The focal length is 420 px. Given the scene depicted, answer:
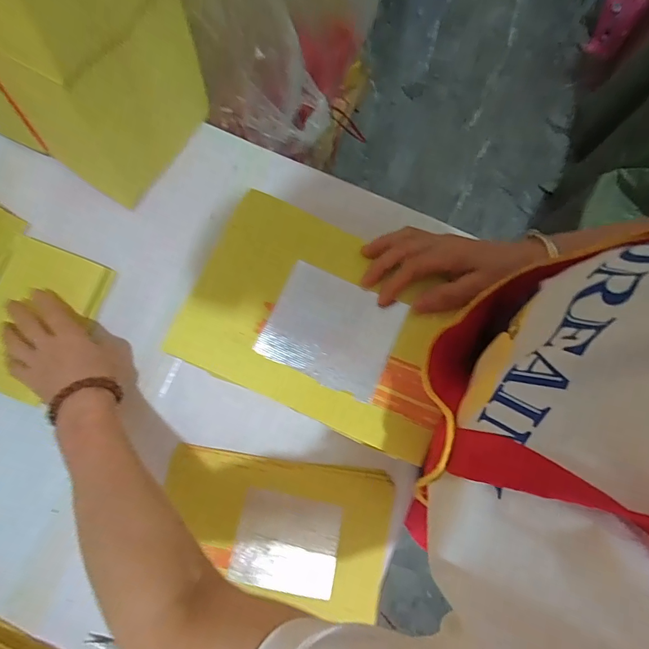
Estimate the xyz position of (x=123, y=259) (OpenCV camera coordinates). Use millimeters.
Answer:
(-235, -76, 488)

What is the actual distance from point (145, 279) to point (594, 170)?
1391 mm

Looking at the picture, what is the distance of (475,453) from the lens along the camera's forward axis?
0.693 feet

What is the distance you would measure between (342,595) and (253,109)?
0.632 meters

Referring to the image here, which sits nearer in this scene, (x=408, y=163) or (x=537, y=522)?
(x=537, y=522)

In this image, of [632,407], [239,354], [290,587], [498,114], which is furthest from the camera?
[498,114]

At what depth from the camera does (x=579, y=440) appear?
0.184m

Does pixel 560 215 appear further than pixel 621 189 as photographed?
Yes

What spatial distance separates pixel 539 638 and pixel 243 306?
0.278 m

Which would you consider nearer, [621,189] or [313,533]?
[313,533]

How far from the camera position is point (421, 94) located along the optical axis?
154.0 cm

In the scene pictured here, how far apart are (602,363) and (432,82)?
1.664 m

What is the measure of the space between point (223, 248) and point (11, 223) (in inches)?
11.50

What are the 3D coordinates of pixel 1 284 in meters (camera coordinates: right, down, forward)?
(-0.358, -0.044, 0.462)

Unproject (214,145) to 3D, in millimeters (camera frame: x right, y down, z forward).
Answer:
(-137, -224, 523)

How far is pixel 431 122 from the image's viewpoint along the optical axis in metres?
1.562

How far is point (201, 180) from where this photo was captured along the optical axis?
1.705ft

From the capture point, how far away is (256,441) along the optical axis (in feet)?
1.505

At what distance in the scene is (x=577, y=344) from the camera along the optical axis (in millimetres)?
204

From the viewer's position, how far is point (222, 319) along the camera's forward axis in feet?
1.129

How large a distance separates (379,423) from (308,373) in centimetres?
7.0

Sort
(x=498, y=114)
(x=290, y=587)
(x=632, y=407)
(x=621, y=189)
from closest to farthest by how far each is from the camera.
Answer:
1. (x=632, y=407)
2. (x=290, y=587)
3. (x=621, y=189)
4. (x=498, y=114)

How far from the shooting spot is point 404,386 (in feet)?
1.097
